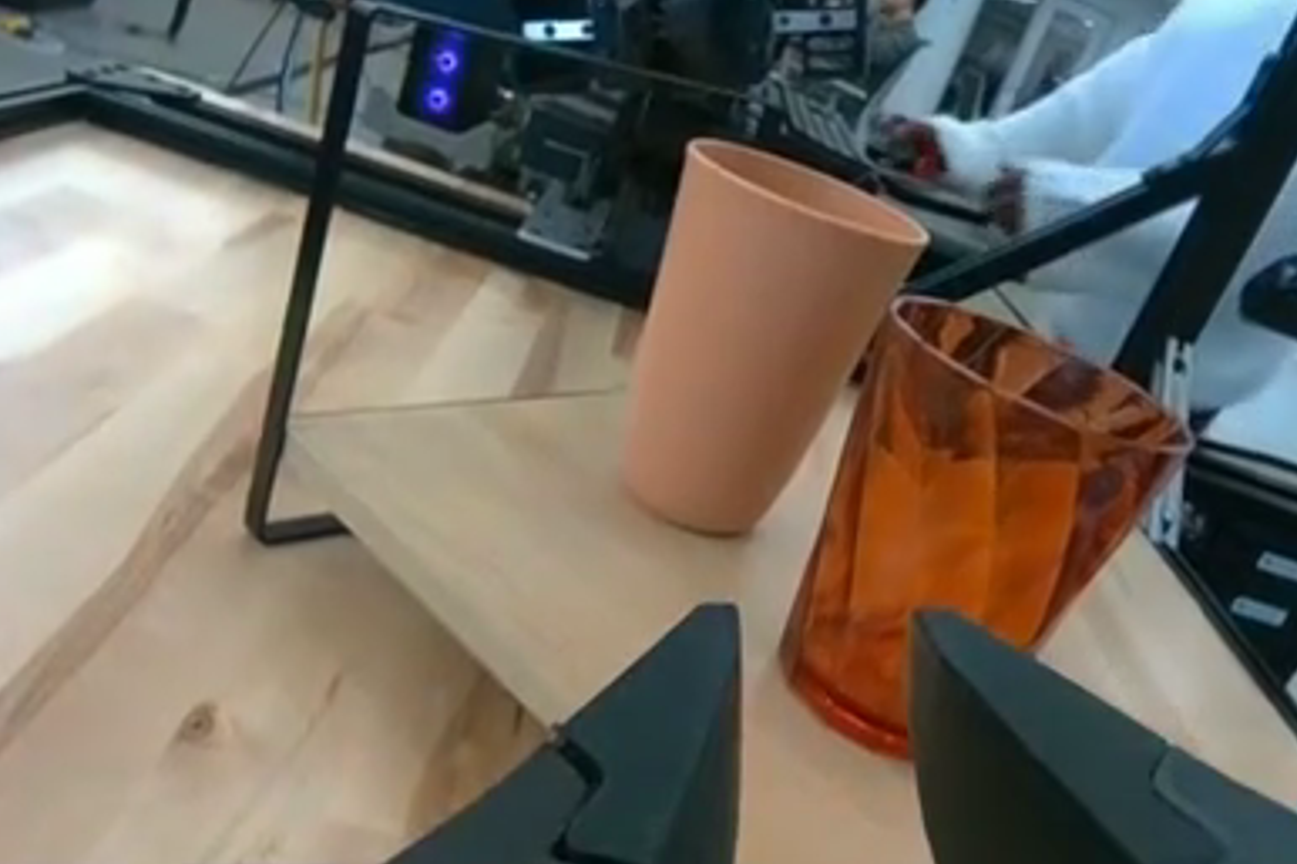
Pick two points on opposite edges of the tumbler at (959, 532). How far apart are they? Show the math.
Real size: about 14.0 cm
Opposite edges: (856, 739), (1055, 343)
Size in pixels = sqrt((1055 - 856)^2 + (739 - 343)^2) = 443 px
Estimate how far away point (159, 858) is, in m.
0.273
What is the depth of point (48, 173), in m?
0.612
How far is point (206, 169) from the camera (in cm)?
69.6
